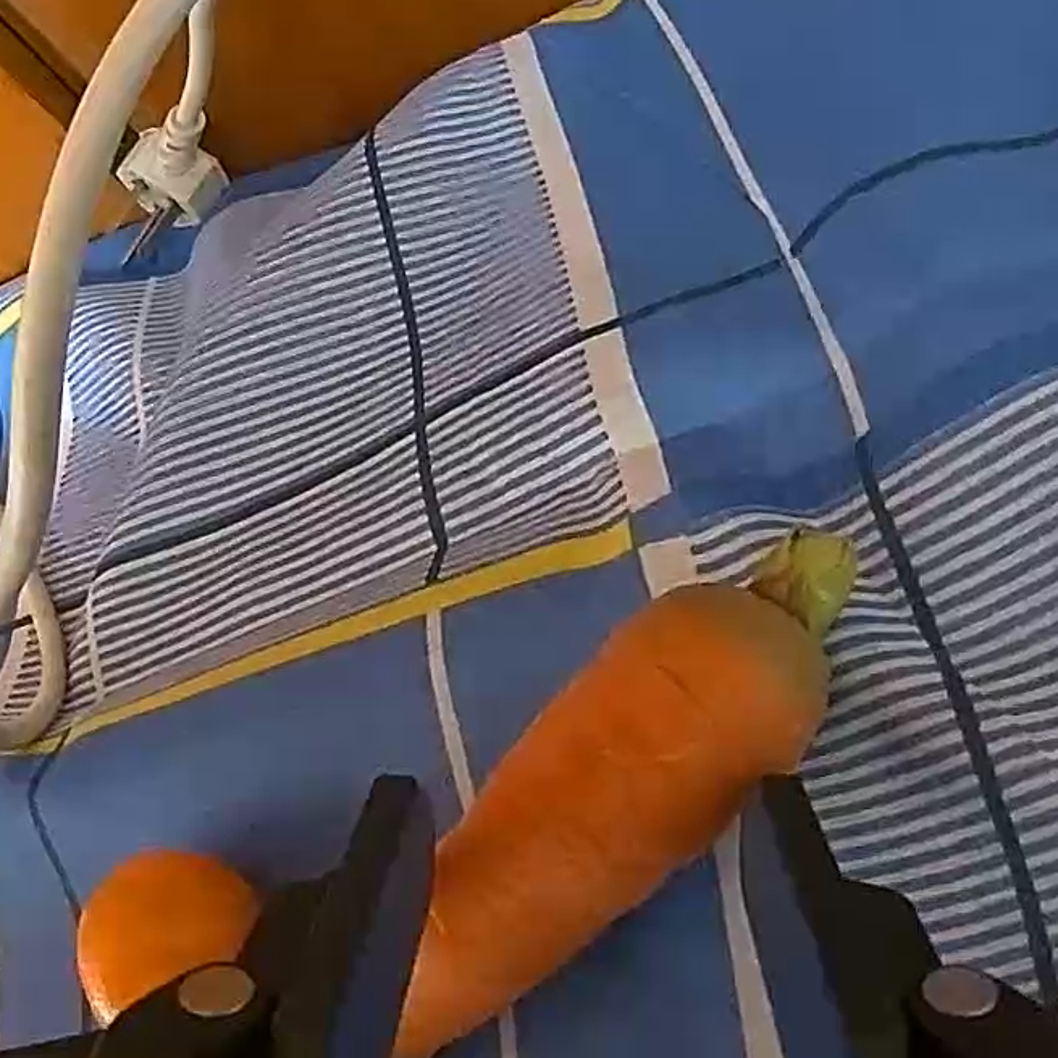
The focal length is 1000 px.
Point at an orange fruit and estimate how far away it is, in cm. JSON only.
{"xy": [170, 915], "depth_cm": 13.6}
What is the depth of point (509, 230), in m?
0.21
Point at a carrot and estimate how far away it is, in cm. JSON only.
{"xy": [700, 695], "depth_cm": 11.8}
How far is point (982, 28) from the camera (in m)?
0.17
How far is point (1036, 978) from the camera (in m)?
0.10
